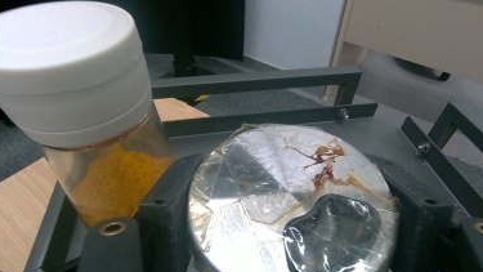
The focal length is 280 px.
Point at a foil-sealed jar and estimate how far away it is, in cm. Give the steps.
Pixel: (293, 213)
Edges: (188, 216), (398, 216)
Apparent size = 398 - 188 = 210 px
Physical size ~ 5.4 cm
Distance = focal length * physical size / apparent size = 280 * 5.4 / 210 = 7.2 cm
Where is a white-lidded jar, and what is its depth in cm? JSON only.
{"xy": [66, 97], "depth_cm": 9.8}
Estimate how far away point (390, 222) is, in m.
0.071
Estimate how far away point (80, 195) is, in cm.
13.3
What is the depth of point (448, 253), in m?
0.066
